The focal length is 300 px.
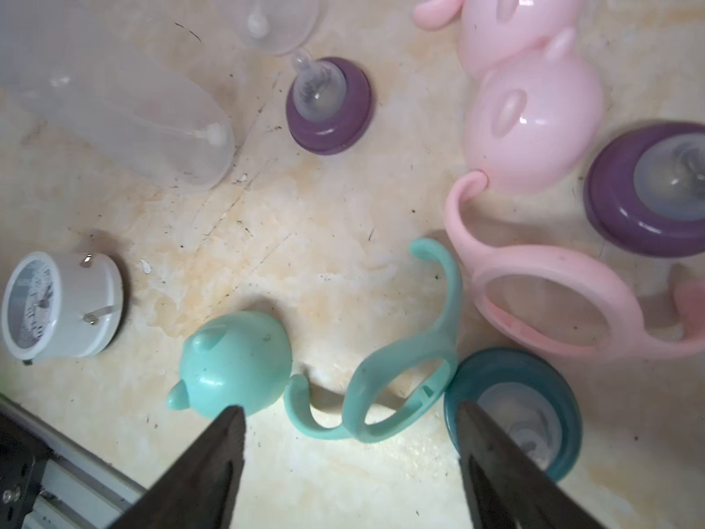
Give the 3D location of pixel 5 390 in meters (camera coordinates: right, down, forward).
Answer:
(-0.346, 0.117, 0.291)

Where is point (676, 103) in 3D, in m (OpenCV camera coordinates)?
(0.186, -0.086, 0.171)

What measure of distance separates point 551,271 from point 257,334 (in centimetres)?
16.3

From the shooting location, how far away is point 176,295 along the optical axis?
0.248 metres

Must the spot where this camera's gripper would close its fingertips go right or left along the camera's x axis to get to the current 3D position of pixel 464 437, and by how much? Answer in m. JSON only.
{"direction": "right", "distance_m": 0.036}

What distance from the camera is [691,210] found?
14.6cm

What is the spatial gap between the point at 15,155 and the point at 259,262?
36.7cm

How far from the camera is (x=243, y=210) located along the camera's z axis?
241 millimetres

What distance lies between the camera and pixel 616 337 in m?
0.127

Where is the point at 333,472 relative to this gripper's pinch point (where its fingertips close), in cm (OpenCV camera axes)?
(-1.1, 7.7, 9.9)

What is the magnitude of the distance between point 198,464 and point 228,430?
0.017 meters

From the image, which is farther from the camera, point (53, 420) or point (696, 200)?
point (53, 420)

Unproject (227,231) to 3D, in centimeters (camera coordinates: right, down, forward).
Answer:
(-10.3, -2.6, 24.3)

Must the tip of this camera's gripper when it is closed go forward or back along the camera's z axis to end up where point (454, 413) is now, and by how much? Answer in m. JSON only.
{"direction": "forward", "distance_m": 0.068}

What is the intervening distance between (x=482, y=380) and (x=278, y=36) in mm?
280

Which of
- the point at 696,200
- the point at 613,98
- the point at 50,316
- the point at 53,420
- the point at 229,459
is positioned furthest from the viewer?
the point at 53,420

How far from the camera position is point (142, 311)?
0.255 meters

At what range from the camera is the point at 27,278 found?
9.44 inches

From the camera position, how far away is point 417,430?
18.4 cm

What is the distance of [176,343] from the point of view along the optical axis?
24.2 cm

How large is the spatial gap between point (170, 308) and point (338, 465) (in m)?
0.177

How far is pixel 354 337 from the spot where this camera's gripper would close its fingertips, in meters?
0.106

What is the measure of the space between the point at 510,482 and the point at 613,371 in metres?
0.142

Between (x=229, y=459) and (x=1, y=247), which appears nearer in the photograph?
(x=229, y=459)

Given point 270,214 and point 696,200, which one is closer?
point 696,200

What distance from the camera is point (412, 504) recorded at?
0.180m

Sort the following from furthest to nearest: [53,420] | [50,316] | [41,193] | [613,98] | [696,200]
[41,193] → [53,420] → [50,316] → [613,98] → [696,200]
